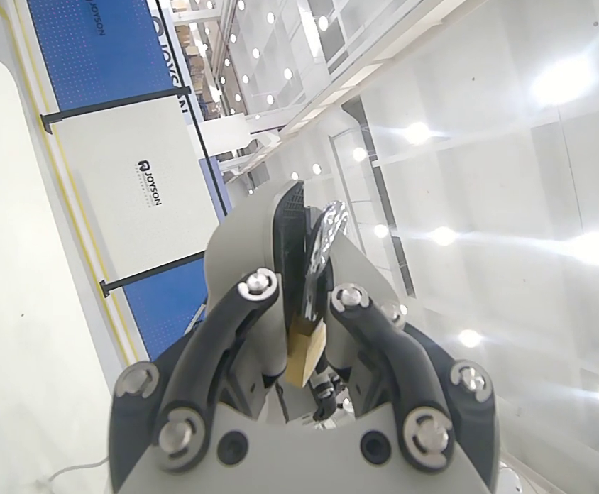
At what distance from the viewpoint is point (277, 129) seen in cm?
1030.2

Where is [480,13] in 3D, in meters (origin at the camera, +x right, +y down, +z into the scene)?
(3.074, -3.960, 5.160)

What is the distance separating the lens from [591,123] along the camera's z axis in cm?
440.5

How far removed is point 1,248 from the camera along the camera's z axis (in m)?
0.354

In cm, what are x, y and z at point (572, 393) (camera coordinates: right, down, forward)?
(536.3, 291.3, 647.8)

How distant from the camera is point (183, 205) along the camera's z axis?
117.65 inches

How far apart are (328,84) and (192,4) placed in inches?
195.71

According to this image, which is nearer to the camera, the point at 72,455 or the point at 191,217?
the point at 72,455

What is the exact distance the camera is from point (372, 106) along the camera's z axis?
325.52 inches

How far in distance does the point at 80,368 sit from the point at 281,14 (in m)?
10.600

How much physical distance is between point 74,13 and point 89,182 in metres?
1.315

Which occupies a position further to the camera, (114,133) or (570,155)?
(570,155)

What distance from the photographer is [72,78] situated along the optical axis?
2529mm

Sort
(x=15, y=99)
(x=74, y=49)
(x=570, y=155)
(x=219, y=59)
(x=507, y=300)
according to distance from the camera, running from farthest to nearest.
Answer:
1. (x=219, y=59)
2. (x=507, y=300)
3. (x=570, y=155)
4. (x=74, y=49)
5. (x=15, y=99)

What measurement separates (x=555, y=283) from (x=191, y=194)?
644.4 cm

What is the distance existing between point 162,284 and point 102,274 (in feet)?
1.629

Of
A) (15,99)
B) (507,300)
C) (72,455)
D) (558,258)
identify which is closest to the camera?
(72,455)

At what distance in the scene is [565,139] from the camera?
482.8cm

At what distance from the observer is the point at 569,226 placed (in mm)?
5341

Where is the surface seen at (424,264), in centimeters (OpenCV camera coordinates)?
(323.7, 45.3, 875.7)

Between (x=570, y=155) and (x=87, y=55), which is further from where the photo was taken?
(x=570, y=155)

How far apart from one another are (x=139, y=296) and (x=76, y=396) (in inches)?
111.63

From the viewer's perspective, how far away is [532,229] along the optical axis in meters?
5.946
